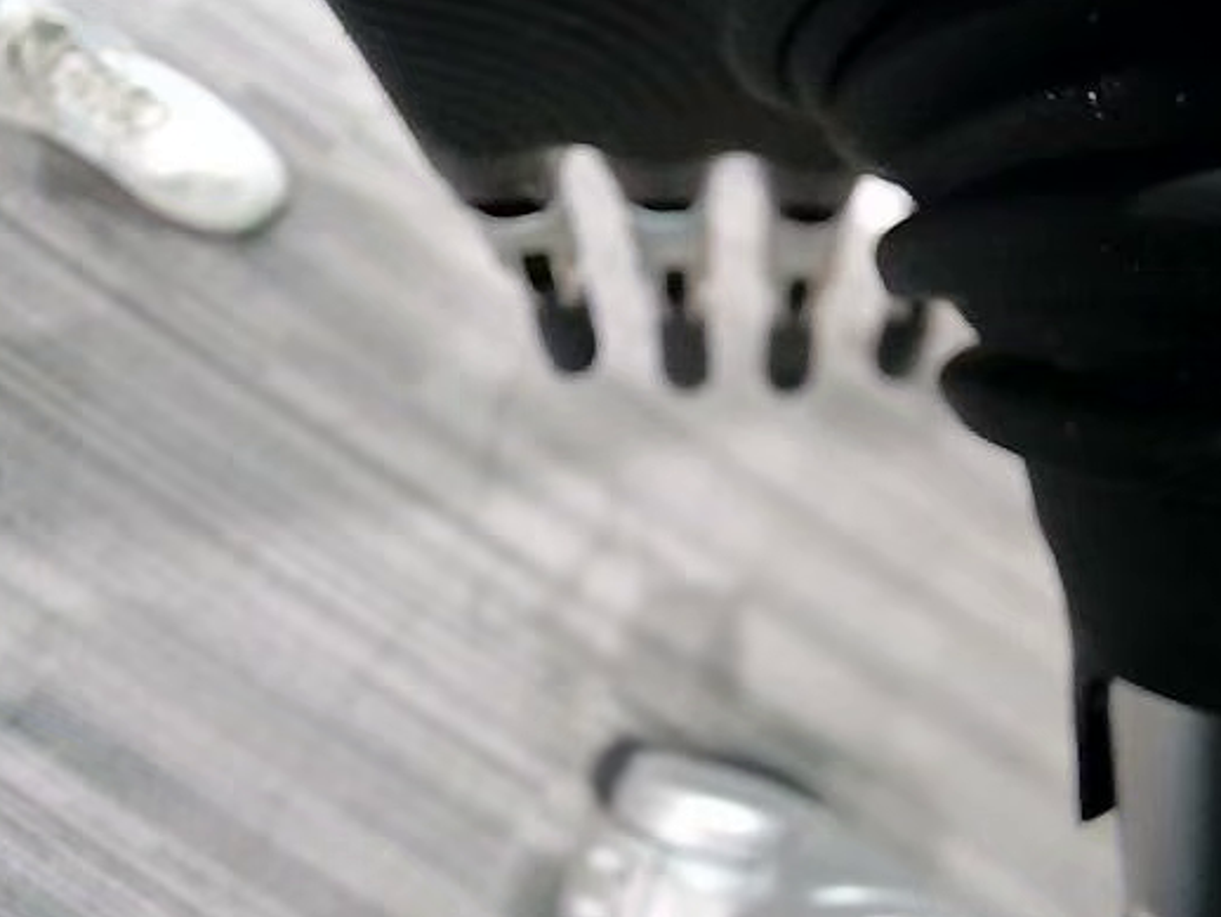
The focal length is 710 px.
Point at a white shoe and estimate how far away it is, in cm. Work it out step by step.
Pixel: (107, 102)
Opposite edges: (89, 161), (148, 56)
Size in pixels = sqrt((148 - 89)^2 + (161 - 56)^2) = 120 px
True size: about 9.7 cm
Distance from the camera = focal length * true size / size in pixels = 710 * 9.7 / 120 = 57.4 cm
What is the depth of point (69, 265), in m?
0.546
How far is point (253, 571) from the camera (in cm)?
52.6
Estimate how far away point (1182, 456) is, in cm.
6.3
